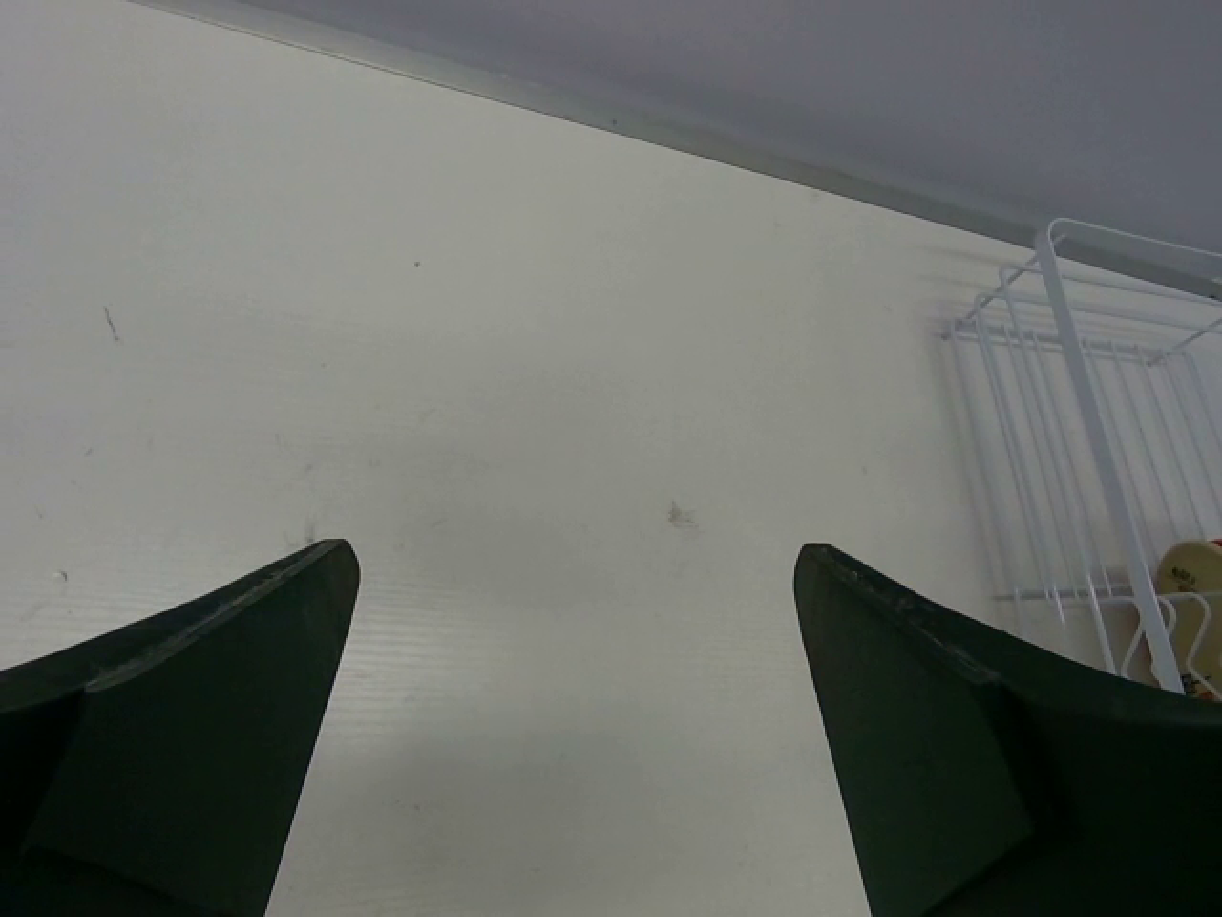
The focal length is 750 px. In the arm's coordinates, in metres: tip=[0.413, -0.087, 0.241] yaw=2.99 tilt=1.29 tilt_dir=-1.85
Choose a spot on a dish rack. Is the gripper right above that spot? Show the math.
Dish rack: at (1083, 377)
Going straight down, the gripper lands at: (407, 675)
Gap right in the image ≈ 0.337 m
Gap up in the image ≈ 0.164 m
Image right, in the arm's axes = (cos(yaw), sin(yaw)) = (cos(2.99), sin(2.99)) = (-0.989, 0.151)
Image up, in the arm's axes = (-sin(yaw), cos(yaw)) = (-0.151, -0.989)
Move = gap right * image right + gap up * image up = 0.337 * (-0.989, 0.151) + 0.164 * (-0.151, -0.989) = (-0.358, -0.111) m
Goal = tip + move = (0.413, -0.087) + (-0.358, -0.111) = (0.055, -0.198) m
Length of the move = sqrt((-0.358)^2 + (-0.111)^2) = 0.375 m
Lined up (within 0.02 m)? 0.375 >= 0.02, so no
